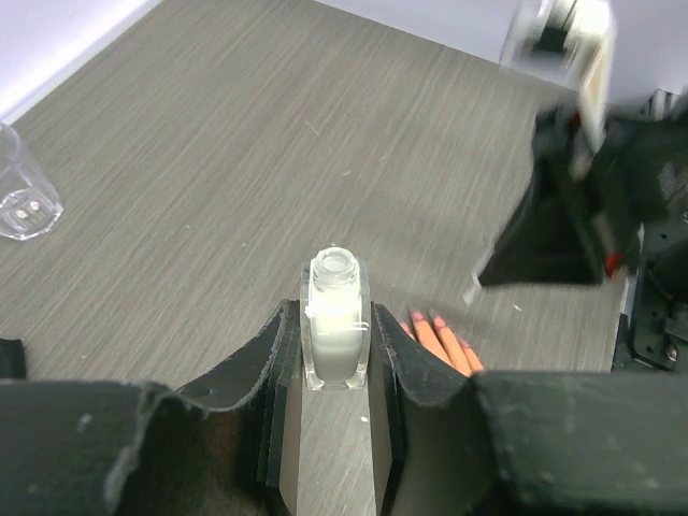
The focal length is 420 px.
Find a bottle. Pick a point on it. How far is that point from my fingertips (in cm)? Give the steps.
Where the fingertips would meet: pixel (335, 312), depth ~ 14.9 cm
Bottle: pixel (335, 290), depth ~ 11.9 cm
Forward = object depth - fingertip depth = 11.9 - 14.9 = -3.0 cm
Right of the fingertips ~ 0.1 cm
Down from the fingertips ~ -1.0 cm
Total distance = sqrt(forward**2 + right**2 + down**2) = sqrt((-3.0)**2 + 0.1**2 + (-1.0)**2) = 3.2 cm
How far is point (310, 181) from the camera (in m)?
0.47
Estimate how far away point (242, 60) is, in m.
0.56
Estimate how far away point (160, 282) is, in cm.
40.5
